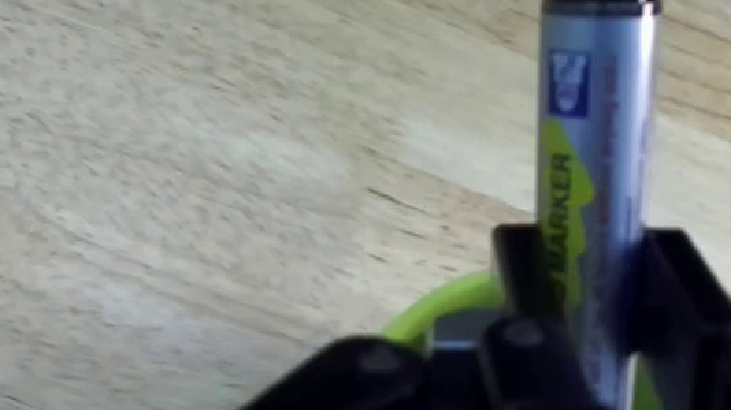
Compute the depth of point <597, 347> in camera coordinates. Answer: 0.167m
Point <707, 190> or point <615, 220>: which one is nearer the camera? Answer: point <615, 220>
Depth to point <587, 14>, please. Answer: 0.155m
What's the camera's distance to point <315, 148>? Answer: 0.302m
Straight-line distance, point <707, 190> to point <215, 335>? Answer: 0.163m
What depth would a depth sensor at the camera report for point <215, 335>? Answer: 0.281m
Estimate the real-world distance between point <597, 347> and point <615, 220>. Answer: 0.022m
